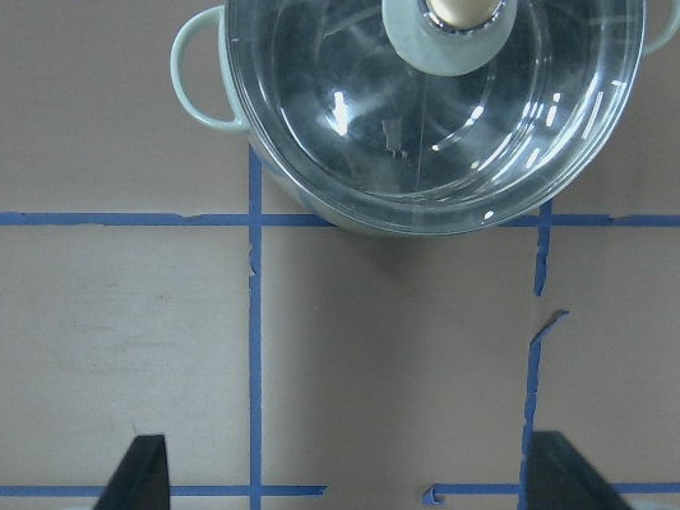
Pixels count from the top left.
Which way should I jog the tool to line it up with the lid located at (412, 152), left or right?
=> right
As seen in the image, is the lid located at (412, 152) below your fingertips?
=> no
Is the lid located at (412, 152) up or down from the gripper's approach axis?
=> up
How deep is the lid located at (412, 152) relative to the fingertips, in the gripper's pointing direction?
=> around 12.1 inches
